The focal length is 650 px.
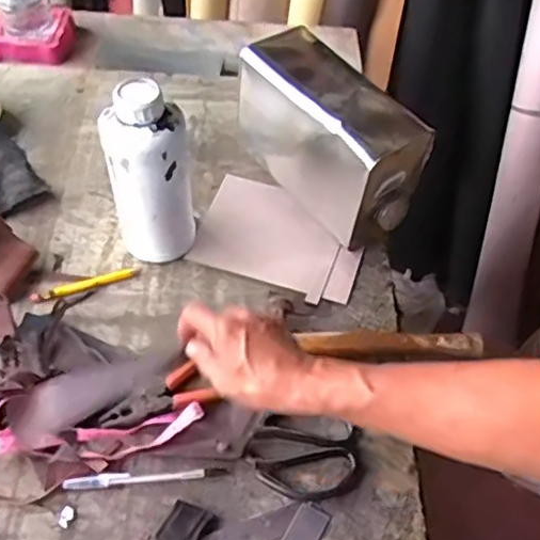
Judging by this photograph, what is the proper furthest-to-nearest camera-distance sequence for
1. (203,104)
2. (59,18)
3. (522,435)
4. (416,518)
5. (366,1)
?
(366,1)
(59,18)
(203,104)
(416,518)
(522,435)

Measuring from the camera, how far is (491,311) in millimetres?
1641

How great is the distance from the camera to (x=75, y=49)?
1085 mm

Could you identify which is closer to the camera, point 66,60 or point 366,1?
point 66,60

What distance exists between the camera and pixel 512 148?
4.594 ft

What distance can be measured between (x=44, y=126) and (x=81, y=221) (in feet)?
0.673

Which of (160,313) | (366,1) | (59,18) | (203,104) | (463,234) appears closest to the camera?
(160,313)

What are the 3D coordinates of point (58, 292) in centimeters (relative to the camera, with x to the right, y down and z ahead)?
(-24.8, 2.7, 77.7)

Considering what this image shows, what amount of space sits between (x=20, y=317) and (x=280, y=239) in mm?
325

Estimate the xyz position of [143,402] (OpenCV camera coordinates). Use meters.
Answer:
(-0.131, 0.138, 0.679)

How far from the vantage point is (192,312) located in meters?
0.562

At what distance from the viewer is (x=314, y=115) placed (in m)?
0.766

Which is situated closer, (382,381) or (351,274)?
(382,381)

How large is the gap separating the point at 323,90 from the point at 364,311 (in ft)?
0.861

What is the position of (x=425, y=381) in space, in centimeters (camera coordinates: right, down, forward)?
(11.4, 8.2, 47.1)

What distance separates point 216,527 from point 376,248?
1.297ft

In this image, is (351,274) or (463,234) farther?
(463,234)

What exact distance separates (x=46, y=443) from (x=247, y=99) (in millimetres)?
513

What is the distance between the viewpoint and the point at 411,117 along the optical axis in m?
0.763

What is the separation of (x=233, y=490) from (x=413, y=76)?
132.8 cm

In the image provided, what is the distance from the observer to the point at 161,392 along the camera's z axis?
0.686 metres

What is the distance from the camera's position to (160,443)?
2.155 feet

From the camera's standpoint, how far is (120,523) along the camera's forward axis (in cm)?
61.1
